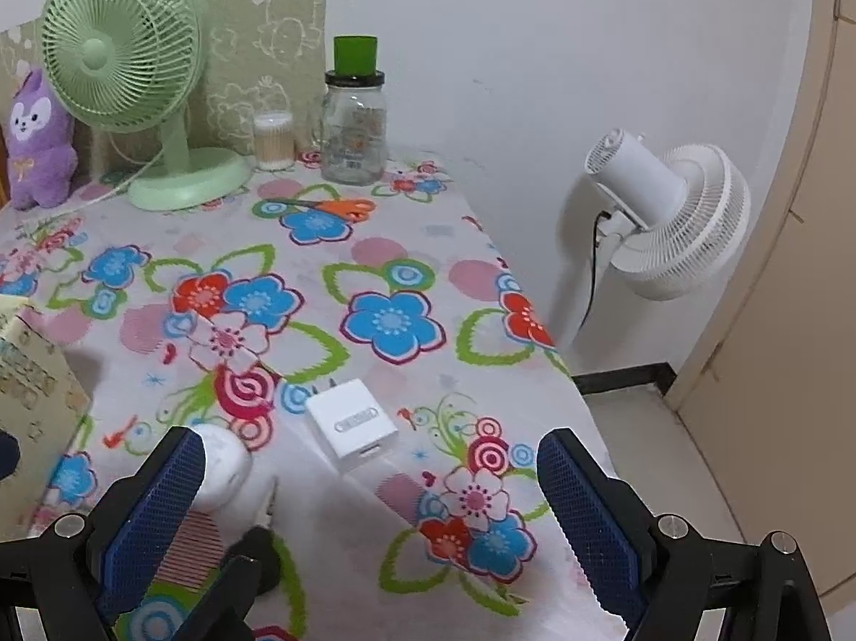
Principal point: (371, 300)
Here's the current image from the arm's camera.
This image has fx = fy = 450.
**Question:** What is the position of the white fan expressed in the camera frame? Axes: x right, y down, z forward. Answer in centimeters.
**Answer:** [46.3, -13.2, 53.4]

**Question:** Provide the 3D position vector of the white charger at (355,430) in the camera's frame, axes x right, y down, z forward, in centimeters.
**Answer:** [-0.8, 6.7, 24.2]

